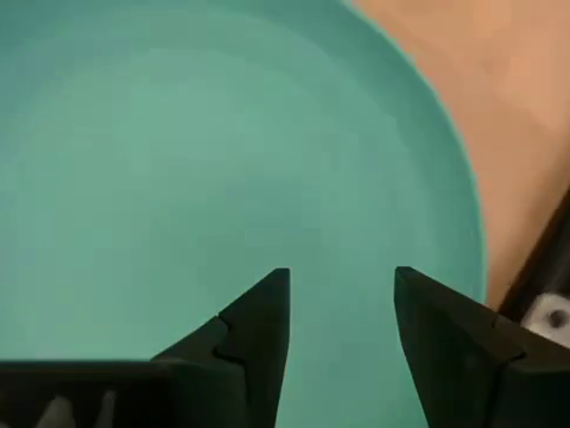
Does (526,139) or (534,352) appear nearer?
(534,352)

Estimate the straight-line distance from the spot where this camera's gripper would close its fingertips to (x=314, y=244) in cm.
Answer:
10.3

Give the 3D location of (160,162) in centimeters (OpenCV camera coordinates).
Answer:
(-6.3, -2.6, 19.7)

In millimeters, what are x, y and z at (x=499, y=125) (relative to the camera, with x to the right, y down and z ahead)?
(125, -52, 219)

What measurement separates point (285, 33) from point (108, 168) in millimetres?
112

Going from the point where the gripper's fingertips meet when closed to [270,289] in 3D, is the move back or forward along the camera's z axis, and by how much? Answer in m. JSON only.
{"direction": "back", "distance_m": 0.020}

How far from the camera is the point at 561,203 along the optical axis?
22.7 cm

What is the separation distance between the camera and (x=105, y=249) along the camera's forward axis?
0.199 m

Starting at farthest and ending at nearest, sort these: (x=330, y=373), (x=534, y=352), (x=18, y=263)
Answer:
(x=330, y=373) → (x=18, y=263) → (x=534, y=352)

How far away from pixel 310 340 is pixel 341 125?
0.396 feet

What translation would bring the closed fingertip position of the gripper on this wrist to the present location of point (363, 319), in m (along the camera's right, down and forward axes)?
(0.030, 0.042, 0.112)

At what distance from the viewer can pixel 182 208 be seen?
201 millimetres

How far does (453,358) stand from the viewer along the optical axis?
2.78 inches

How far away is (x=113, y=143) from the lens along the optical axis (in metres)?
0.194

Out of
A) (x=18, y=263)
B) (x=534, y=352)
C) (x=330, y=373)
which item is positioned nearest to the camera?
(x=534, y=352)

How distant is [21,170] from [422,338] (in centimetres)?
19.6

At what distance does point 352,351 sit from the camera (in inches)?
8.69

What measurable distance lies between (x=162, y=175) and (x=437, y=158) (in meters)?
0.143

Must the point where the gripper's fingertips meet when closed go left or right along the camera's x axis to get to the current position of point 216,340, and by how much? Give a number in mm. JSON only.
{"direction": "left", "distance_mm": 27}

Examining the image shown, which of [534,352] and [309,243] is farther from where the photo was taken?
[309,243]

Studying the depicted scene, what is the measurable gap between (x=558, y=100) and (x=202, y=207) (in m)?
0.217

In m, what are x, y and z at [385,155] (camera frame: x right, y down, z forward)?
(0.055, -0.032, 0.208)

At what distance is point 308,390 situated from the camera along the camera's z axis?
221mm

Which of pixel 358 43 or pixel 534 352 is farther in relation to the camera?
pixel 358 43

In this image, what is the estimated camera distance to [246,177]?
20.3 centimetres

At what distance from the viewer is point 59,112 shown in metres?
0.189

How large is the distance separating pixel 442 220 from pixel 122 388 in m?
0.196
